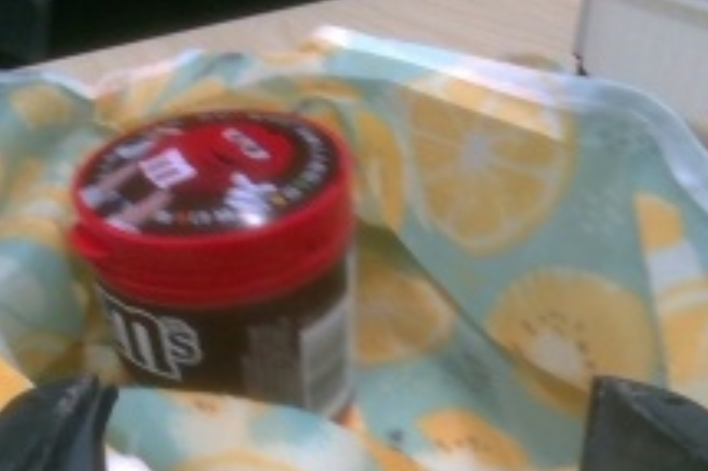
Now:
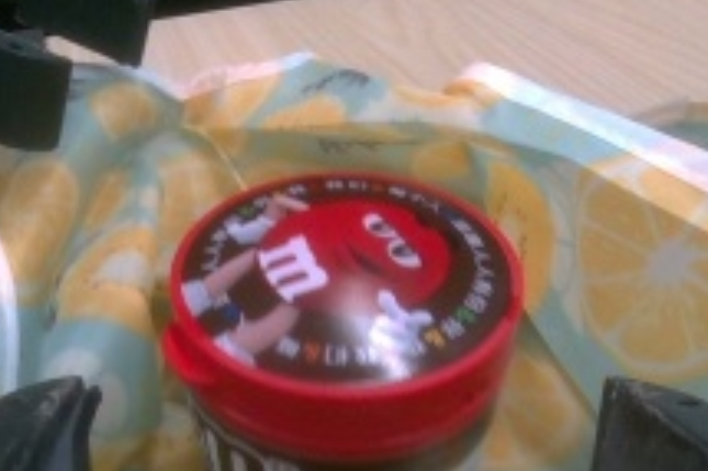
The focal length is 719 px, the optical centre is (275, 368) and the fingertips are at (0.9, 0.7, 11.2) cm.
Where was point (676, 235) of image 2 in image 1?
[474, 125]
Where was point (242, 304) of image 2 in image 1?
[128, 196]
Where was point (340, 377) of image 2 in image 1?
[206, 231]
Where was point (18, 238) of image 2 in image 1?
out of view
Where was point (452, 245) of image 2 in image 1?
[294, 143]
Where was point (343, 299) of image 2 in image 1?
[206, 182]
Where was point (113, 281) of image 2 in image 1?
[32, 216]
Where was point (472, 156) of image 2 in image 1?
[333, 108]
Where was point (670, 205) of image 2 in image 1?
[465, 102]
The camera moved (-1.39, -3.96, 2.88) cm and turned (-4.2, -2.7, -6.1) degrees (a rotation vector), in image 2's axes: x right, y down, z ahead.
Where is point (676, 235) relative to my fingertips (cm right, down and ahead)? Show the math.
Match in image 1: (474, 125)
Lens distortion: small
Without the rotation = (474, 125) rotated by (4.2, 2.7, 6.1) degrees = (546, 86)
Shift in y = 86 - 235 = -149 px
Pixels from centre = 86 - 368 = -282 px
Depth = (focal length × move down - pixels from centre × move ahead) / shift = (719 × (-3.96) - (-282) × 2.88) / (-149) = (-2847.24 - (-812.16)) / (-149) = -2035.08 / (-149) = 13.7 cm
Right of the camera = (x - centre x) × depth / focal length = (676 - 275) × 13.7 / 719 = 7.6 cm
Down from the camera = (y - centre y) × depth / focal length = (235 - 368) × 13.7 / 719 = -2.5 cm
Offset = (right, down, depth) - fingertips = (7.6, -2.5, 13.7) - (0.9, 0.7, 11.2) = (6.7, -3.2, 2.5) cm
Between the fingers? no
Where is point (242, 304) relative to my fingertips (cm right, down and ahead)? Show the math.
Match in image 1: (128, 196)
Lens distortion: small
Without the rotation = (128, 196) rotated by (4.2, 2.7, 6.1) degrees = (182, 128)
Shift in y = 128 - 304 = -176 px
Pixels from centre = 128 - 368 = -240 px
Depth = (focal length × move down - pixels from centre × move ahead) / shift = (719 × (-3.96) - (-240) × 2.88) / (-176) = (-2847.24 - (-691.2)) / (-176) = -2156.04 / (-176) = 12.3 cm
Right of the camera = (x - centre x) × depth / focal length = (242 - 275) × 12.3 / 719 = -0.6 cm
Down from the camera = (y - centre y) × depth / focal length = (304 - 368) × 12.3 / 719 = -1.1 cm
Offset = (right, down, depth) - fingertips = (-0.6, -1.1, 12.3) - (0.9, 0.7, 11.2) = (-1.5, -1.8, 1.1) cm
Between the fingers? no
